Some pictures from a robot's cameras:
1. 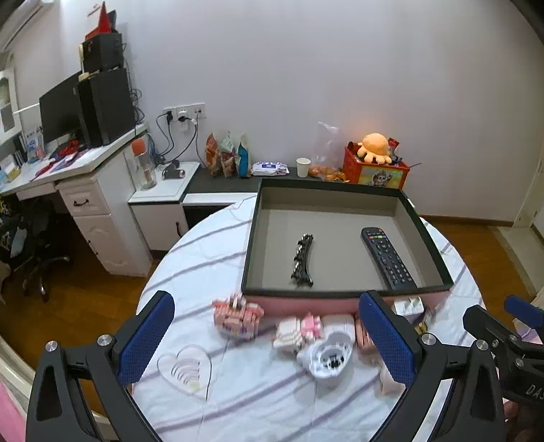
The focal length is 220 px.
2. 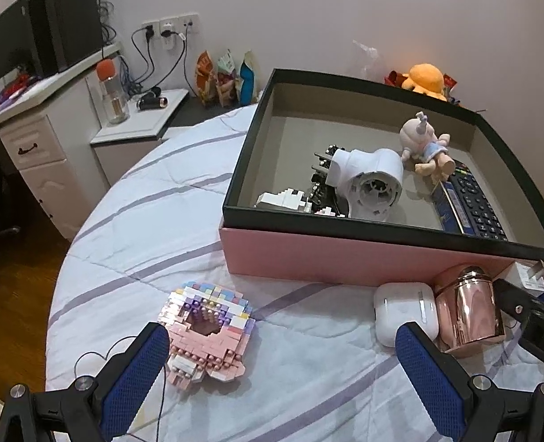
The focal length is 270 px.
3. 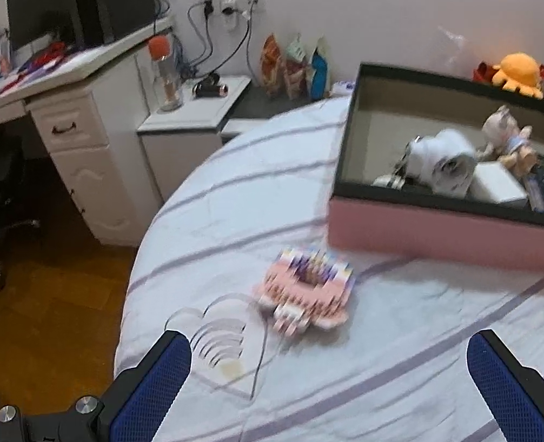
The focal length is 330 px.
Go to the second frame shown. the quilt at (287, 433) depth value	11.1 cm
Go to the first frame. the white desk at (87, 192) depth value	71.5 cm
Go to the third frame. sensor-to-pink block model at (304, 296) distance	18.3 cm
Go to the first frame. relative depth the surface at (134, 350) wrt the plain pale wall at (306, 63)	-84.1 cm
